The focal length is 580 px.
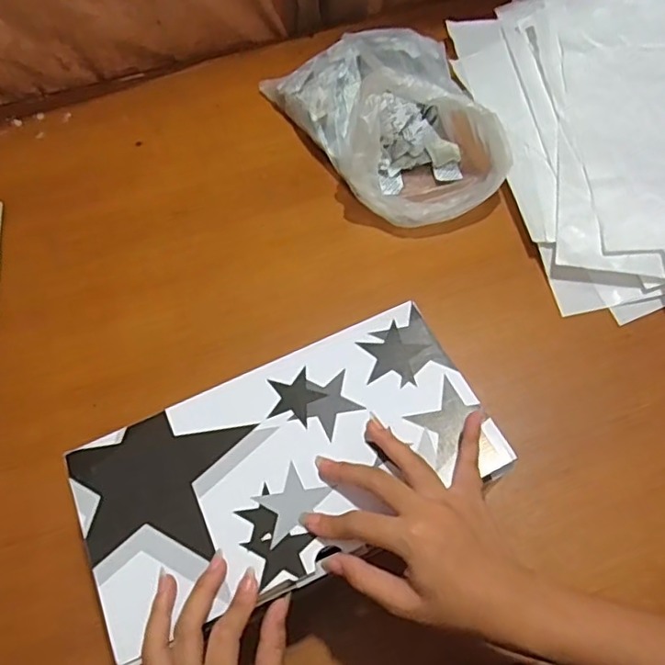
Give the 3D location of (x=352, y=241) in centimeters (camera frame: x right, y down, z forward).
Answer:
(2.0, -9.4, 59.9)

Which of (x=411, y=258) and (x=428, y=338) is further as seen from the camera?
(x=411, y=258)

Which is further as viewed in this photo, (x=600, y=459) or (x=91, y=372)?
(x=91, y=372)

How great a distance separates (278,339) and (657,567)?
364 millimetres

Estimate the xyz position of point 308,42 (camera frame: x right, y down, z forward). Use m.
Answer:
(-0.030, -0.358, 0.719)

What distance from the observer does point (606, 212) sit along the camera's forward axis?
0.559 meters

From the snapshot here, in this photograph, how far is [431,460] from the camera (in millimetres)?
390

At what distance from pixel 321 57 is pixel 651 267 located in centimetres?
40.8

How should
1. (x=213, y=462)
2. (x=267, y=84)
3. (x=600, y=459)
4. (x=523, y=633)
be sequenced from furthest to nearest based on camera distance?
(x=267, y=84) > (x=600, y=459) > (x=213, y=462) > (x=523, y=633)

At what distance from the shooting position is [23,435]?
0.515 m

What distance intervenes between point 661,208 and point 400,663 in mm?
467

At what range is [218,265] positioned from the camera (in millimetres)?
597

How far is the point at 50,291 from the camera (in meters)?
0.586

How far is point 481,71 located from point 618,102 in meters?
0.154

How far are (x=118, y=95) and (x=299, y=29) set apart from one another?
0.800 feet

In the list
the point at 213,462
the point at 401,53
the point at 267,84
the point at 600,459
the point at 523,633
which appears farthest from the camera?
the point at 267,84

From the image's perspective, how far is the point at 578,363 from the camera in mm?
533

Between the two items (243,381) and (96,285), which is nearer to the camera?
(243,381)

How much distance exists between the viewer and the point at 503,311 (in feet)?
1.828

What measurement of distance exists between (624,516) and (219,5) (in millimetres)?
673

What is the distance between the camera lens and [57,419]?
0.522m

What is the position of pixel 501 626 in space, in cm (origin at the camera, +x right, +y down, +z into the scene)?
(9.2, 15.9, 31.5)

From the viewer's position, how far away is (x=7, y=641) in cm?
44.8
